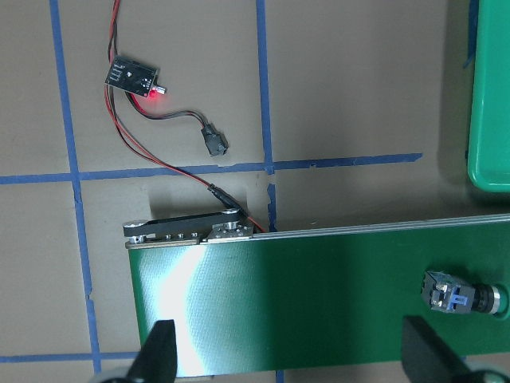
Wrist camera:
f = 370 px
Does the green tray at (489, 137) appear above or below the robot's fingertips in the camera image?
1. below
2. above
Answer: 2
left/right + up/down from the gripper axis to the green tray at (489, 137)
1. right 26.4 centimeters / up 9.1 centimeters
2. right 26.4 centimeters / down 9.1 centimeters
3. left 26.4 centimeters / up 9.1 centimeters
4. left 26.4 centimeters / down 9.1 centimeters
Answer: 1
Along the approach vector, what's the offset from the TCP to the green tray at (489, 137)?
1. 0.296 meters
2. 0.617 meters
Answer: 1
